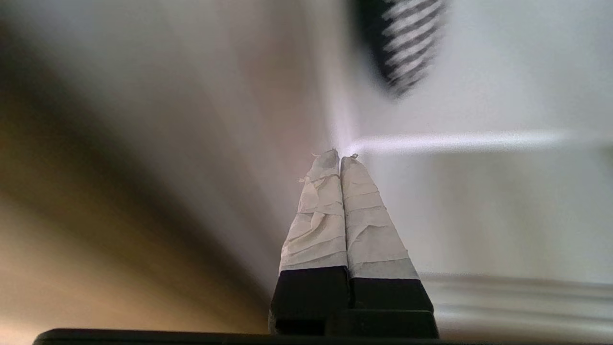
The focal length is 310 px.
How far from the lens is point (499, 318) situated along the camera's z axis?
0.660m

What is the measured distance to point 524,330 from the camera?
651 millimetres

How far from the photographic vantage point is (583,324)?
624 millimetres

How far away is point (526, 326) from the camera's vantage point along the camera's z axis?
64.7 cm

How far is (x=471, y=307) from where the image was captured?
684mm

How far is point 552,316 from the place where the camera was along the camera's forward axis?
0.643m
